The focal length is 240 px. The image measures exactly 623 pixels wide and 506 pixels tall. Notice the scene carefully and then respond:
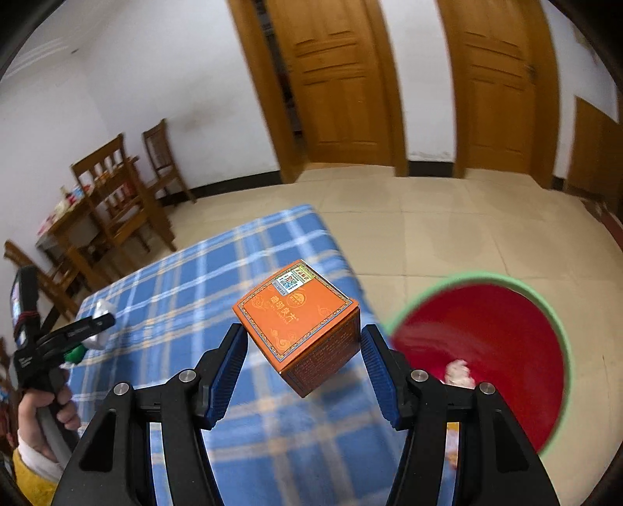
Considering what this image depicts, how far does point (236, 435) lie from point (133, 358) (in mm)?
187

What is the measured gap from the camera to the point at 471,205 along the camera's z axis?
117.2cm

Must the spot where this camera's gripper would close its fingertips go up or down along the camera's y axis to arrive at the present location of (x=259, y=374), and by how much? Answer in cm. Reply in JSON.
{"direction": "down", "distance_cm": 6.0}

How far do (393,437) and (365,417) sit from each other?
2.7 centimetres

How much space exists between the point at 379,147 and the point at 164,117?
192.0 cm

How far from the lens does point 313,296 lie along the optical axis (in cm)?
10.6

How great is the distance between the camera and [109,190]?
39.04 inches

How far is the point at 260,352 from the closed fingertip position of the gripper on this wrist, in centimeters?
10.4

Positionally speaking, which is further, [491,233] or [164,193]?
[164,193]

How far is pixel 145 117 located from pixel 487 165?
311.8cm

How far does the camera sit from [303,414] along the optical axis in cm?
16.1

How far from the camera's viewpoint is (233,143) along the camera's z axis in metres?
1.735

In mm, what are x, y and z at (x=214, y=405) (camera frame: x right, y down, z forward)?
(-30, 45, 64)

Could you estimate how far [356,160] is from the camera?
1860 mm

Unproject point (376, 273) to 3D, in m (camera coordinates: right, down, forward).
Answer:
(0.298, 0.030, 0.990)

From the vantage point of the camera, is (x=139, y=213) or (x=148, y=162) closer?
(x=139, y=213)

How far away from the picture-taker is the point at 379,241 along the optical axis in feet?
3.723

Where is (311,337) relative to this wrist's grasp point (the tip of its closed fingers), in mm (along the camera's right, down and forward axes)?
(1, -9, -38)

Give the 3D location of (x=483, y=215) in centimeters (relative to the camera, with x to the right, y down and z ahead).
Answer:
(102.0, -29.3, 108.8)

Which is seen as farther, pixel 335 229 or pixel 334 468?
pixel 335 229

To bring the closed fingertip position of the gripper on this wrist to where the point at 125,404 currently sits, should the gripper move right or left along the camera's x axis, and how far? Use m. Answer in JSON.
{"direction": "left", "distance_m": 0.057}

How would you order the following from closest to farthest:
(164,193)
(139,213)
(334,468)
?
(334,468)
(139,213)
(164,193)

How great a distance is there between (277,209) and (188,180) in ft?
3.883

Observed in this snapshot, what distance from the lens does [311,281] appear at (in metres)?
0.112

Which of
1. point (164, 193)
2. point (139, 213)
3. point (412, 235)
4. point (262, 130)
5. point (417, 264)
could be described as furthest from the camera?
point (164, 193)

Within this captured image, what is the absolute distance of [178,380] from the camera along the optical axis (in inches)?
2.62

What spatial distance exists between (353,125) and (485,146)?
1.113 metres
